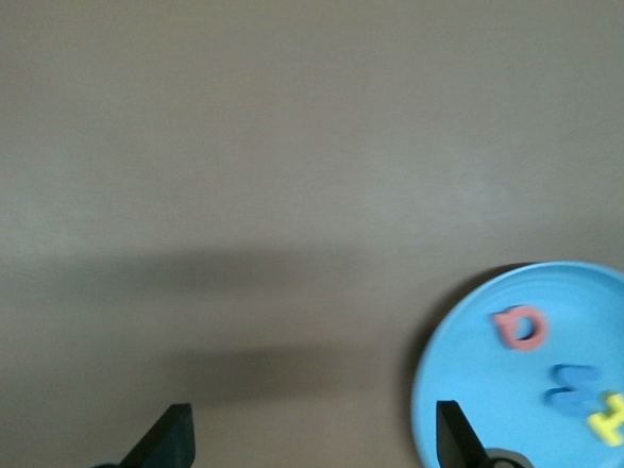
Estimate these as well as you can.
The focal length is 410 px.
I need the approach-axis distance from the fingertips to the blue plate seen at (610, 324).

About 13.1 centimetres

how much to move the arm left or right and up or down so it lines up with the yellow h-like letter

20.5 centimetres right, 7.6 centimetres down

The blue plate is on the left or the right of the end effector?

Right

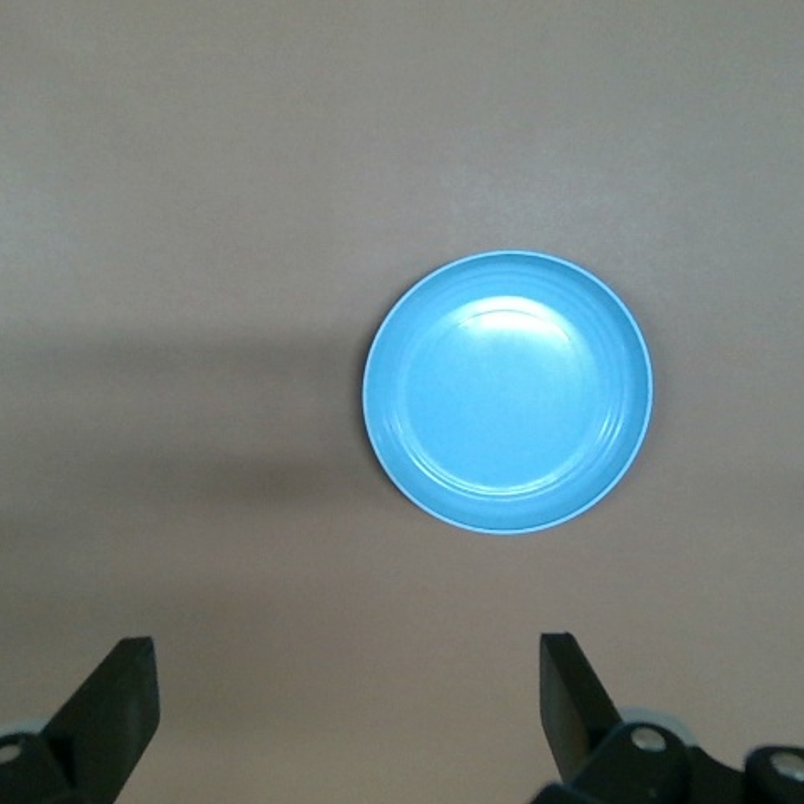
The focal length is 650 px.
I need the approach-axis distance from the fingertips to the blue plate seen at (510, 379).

About 30.3 centimetres

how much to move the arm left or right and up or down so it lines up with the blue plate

9.8 centimetres right, 4.4 centimetres up

